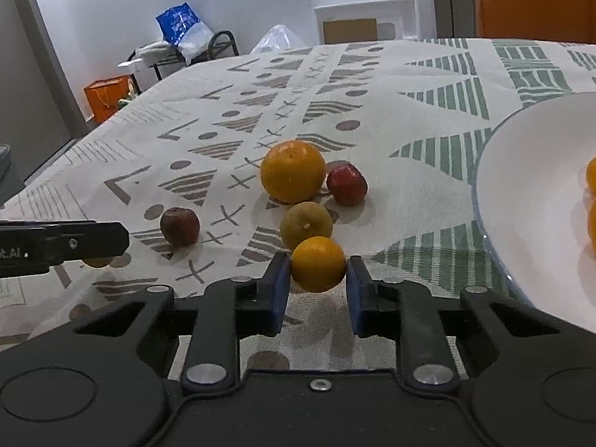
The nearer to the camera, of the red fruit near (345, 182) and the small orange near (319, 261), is the small orange.
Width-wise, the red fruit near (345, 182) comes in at 2.0 centimeters.
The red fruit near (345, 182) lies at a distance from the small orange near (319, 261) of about 9.5 centimeters.
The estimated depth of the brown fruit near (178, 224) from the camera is 22.2 centimeters.
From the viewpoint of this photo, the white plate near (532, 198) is 18.3 centimeters away.
